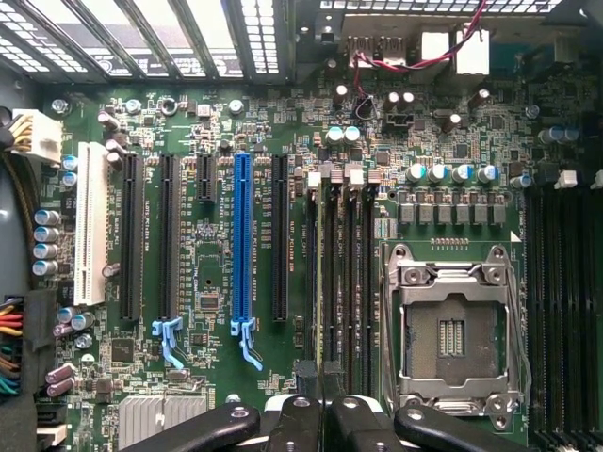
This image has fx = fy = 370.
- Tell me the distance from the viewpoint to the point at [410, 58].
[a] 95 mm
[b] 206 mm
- b
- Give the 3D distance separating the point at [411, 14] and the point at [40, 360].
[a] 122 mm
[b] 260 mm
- b
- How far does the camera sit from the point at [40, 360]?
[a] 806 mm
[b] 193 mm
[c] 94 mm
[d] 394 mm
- b
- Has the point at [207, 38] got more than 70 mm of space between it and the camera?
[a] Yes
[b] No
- a
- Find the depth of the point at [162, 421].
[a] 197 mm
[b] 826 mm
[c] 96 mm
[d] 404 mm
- a
